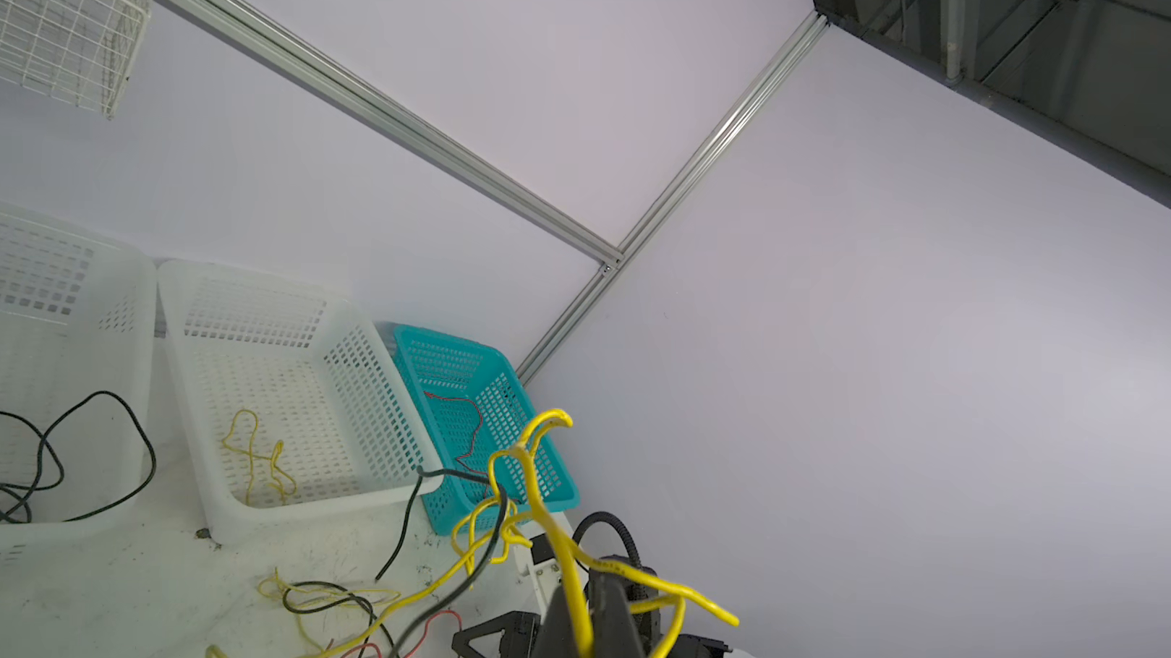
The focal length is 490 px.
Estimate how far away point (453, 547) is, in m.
0.708
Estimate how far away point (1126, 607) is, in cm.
57.9
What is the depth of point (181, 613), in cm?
44.7
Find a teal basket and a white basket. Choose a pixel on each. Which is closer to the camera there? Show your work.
Teal basket: at (469, 395), depth ≈ 99.0 cm
White basket: at (276, 350), depth ≈ 72.2 cm
Compare the depths: 72.2 < 99.0
Closer: white basket
